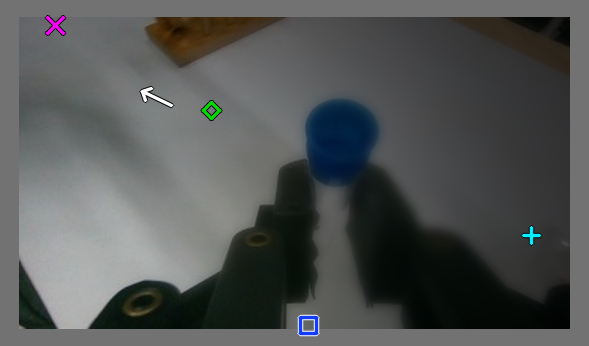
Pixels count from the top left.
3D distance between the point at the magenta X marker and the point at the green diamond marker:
24 centimetres
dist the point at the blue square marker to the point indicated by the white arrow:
26 centimetres
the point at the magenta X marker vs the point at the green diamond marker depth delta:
7 centimetres
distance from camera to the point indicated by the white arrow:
32 centimetres
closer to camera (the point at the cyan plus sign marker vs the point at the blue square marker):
the point at the blue square marker
